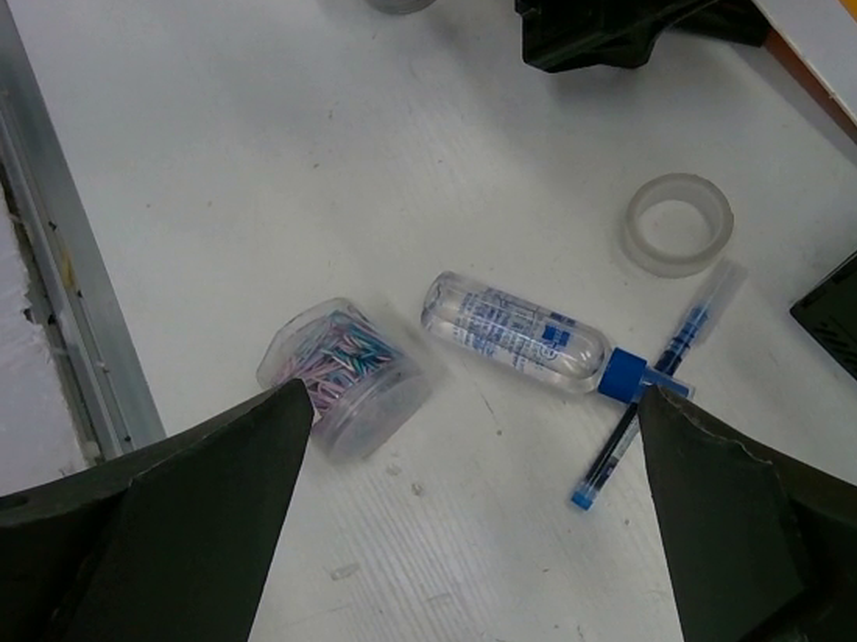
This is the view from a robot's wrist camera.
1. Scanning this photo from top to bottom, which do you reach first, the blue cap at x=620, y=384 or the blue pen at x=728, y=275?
the blue pen
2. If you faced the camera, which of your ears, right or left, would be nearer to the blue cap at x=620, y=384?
left
